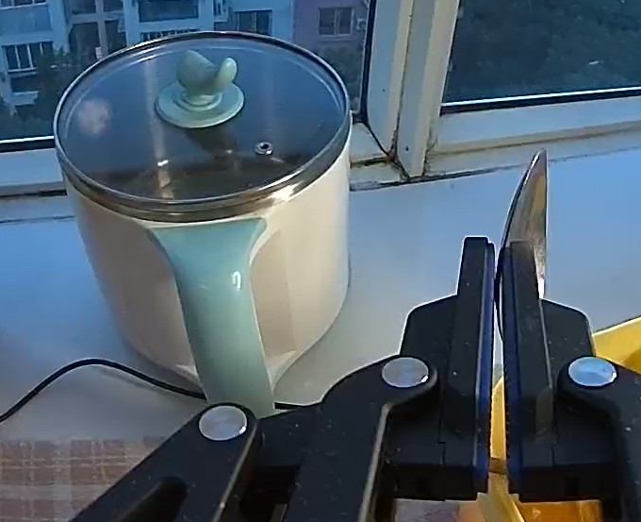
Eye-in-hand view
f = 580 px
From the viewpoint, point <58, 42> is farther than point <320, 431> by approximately 34.0 centimeters.
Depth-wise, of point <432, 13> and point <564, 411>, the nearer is point <564, 411>.
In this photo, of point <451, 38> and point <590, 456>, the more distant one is point <451, 38>.
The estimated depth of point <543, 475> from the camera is 7.1 centimeters.
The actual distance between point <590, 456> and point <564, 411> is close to 0.9 centimeters.
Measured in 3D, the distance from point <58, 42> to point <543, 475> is 46.2 centimeters.
